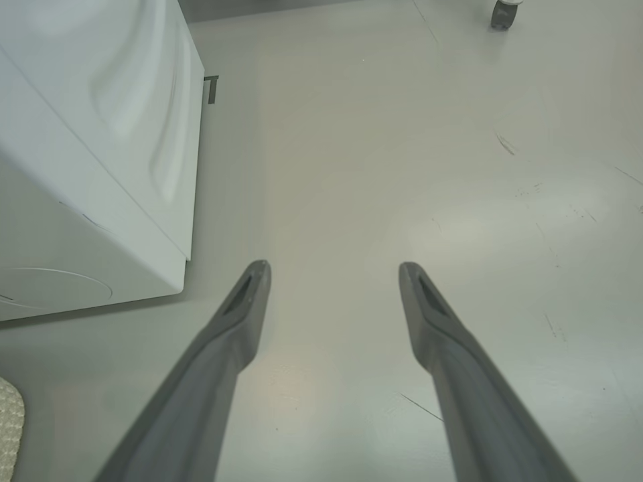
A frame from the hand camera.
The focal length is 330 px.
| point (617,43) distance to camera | 63.1 cm |
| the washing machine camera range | 21.2 cm |
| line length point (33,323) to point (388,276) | 43.6 cm |
